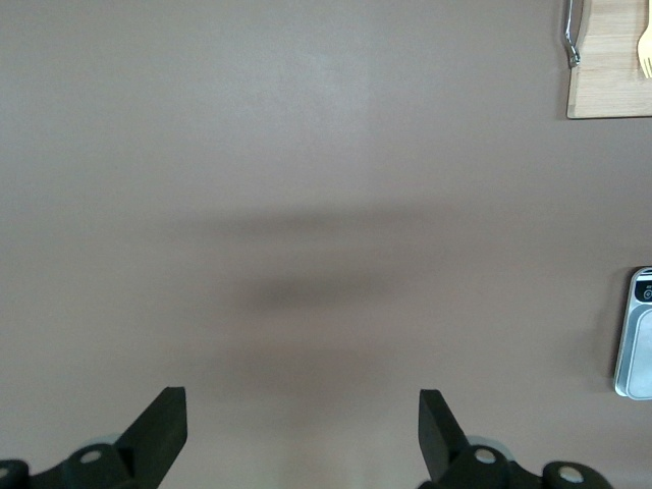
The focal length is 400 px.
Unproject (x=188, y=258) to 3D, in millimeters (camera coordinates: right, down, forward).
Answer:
(-186, 12, 522)

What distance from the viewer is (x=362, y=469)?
626mm

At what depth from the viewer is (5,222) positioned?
500 mm

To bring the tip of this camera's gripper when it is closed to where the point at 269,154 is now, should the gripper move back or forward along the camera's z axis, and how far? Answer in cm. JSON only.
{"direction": "forward", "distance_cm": 32.6}

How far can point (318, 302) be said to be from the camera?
54.6cm

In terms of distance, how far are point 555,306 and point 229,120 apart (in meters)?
0.51

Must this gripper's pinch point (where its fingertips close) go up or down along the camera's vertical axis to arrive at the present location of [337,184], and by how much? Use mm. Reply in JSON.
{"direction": "up", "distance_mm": 144}

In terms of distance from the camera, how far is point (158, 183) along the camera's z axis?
1.624ft

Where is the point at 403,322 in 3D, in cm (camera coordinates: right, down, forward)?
(10.6, 10.4, 55.9)

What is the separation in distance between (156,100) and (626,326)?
0.70 m

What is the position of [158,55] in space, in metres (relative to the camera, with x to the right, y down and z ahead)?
(-0.199, -0.225, 0.456)

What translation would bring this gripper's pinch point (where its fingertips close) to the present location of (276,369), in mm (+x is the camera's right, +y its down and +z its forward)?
(-66, 112, 407)

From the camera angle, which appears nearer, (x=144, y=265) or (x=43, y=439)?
(x=144, y=265)

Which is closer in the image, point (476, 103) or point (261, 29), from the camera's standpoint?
point (261, 29)

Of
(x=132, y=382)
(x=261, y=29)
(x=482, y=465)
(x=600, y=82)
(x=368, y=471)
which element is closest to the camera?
(x=482, y=465)

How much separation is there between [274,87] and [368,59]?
116 mm

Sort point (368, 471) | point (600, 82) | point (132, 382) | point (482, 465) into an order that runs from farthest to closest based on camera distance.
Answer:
point (368, 471)
point (132, 382)
point (600, 82)
point (482, 465)

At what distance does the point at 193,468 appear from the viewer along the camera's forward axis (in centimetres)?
61.3

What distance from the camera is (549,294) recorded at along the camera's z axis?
21.92 inches

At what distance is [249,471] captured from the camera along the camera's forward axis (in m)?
0.62

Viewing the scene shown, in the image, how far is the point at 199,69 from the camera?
0.46m

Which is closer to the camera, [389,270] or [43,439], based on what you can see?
[389,270]

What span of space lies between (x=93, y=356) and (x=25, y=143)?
294mm

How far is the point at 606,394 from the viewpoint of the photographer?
606 mm

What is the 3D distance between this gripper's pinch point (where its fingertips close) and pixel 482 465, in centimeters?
8.1

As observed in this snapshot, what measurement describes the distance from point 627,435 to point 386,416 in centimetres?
39.2

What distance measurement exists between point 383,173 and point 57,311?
0.48m
